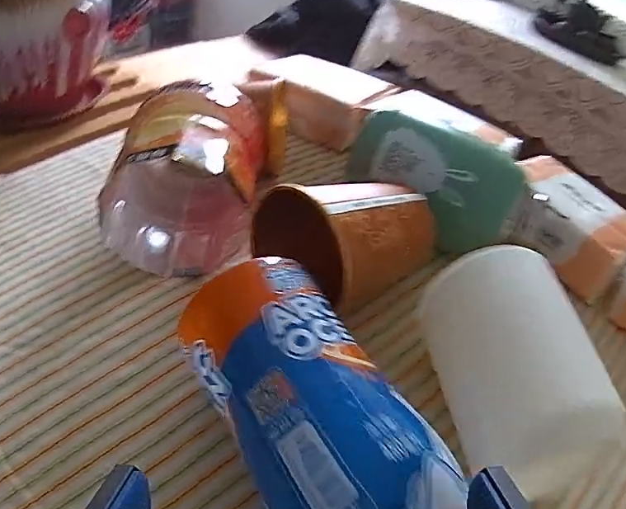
In this photo, of pixel (420, 224) and the striped tablecloth @ (107, 393), the more distant one is pixel (420, 224).
The depth of the white cup @ (520, 360) is 0.184m.
Between pixel (324, 148) and the orange paper cup @ (346, 244), the one that comes first in depth is the orange paper cup @ (346, 244).
Along the camera's viewing axis, pixel (363, 1) is 1.381m out.
The camera is separated from pixel (134, 393) by 0.221m.
Looking at pixel (541, 82) and pixel (456, 352), the one further back is pixel (541, 82).
Pixel (256, 319) sits 0.181m from the camera.
